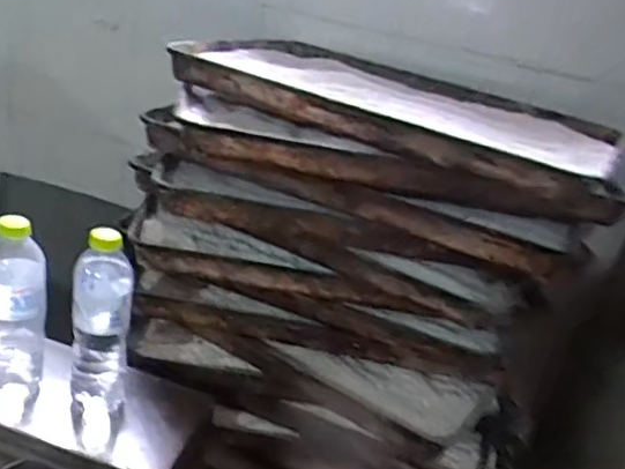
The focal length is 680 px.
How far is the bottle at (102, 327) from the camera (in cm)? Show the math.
Edge pixels: (103, 225), (100, 456)
Physical size ≈ 26.4 cm
Size in the image = √((103 - 100)² + (456 - 225)²) = 231 px
Distance from the camera = focal length · physical size / size in the image = 680 · 26.4 / 231 = 77.7 cm
